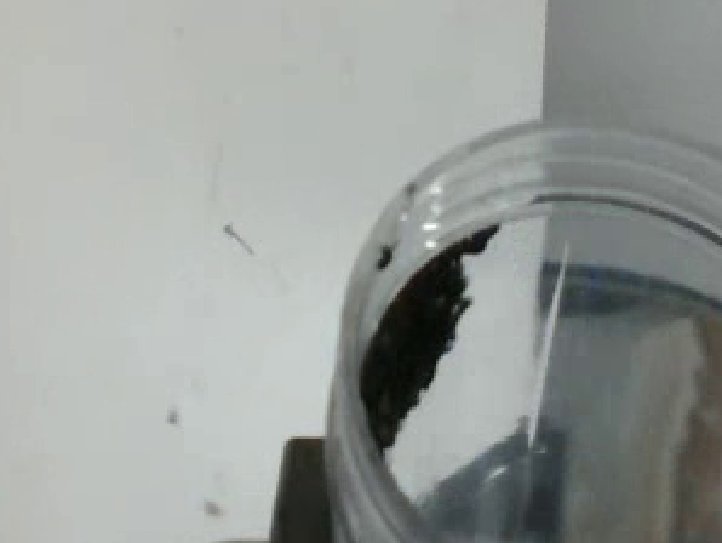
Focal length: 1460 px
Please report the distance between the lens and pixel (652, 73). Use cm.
105.3 centimeters
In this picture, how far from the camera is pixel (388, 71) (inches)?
24.0 inches
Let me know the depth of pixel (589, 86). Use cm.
107.8 centimeters
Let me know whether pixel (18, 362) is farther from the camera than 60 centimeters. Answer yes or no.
No
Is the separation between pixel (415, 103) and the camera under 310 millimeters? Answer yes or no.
No
